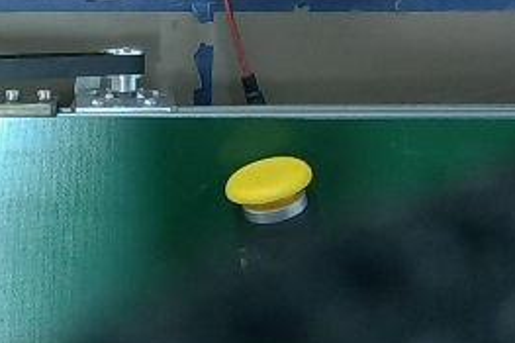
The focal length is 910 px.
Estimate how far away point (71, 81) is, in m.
0.441
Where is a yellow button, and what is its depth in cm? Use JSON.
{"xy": [273, 183], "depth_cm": 41.4}
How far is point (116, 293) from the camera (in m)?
0.425
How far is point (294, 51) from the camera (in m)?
0.487
